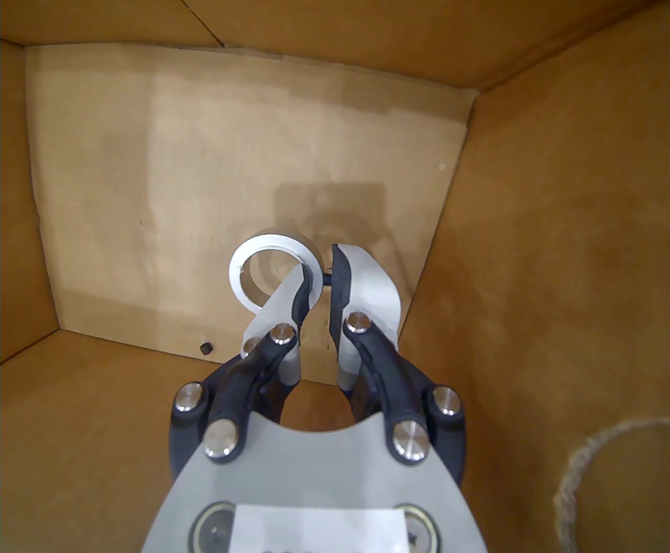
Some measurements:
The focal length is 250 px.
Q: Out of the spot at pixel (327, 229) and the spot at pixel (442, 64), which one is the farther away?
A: The spot at pixel (327, 229).
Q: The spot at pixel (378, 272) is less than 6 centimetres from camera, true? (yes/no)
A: No.
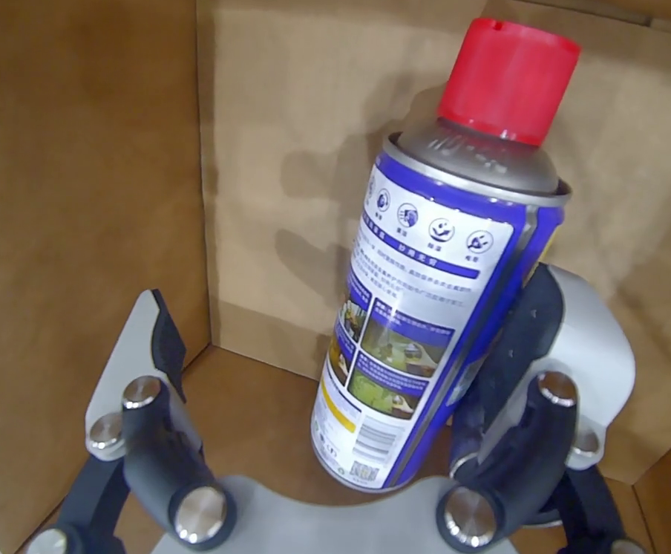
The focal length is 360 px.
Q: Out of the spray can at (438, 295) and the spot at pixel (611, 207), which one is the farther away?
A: The spot at pixel (611, 207).
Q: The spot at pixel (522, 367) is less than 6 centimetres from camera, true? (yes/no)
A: No.
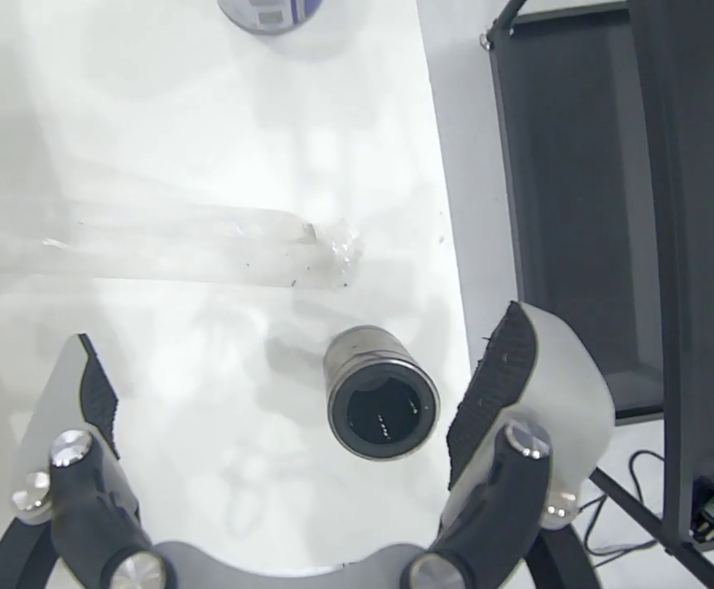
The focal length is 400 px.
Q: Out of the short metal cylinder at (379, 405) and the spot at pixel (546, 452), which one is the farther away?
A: The short metal cylinder at (379, 405).
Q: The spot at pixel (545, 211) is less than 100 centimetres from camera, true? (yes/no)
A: Yes.
